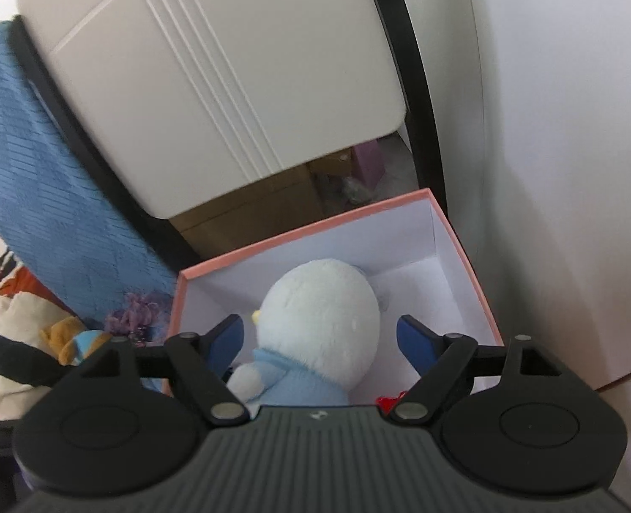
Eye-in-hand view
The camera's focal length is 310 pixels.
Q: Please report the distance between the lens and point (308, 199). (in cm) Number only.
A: 86.7
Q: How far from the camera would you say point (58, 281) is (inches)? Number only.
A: 16.1
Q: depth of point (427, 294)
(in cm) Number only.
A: 33.4
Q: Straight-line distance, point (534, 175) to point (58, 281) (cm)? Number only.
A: 70.3
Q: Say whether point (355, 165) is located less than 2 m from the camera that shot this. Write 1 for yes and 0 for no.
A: 1
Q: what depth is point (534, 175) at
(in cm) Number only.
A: 23.6
